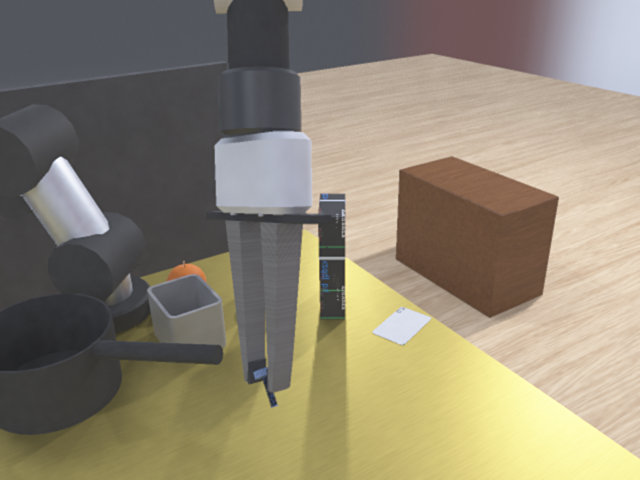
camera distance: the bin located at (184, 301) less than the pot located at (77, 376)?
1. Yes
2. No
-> 2
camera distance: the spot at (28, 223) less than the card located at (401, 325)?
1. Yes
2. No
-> 2
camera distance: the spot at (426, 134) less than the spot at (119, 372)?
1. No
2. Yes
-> 1
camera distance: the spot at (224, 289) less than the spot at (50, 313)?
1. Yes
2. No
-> 2
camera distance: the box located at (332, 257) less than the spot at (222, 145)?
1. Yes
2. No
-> 2
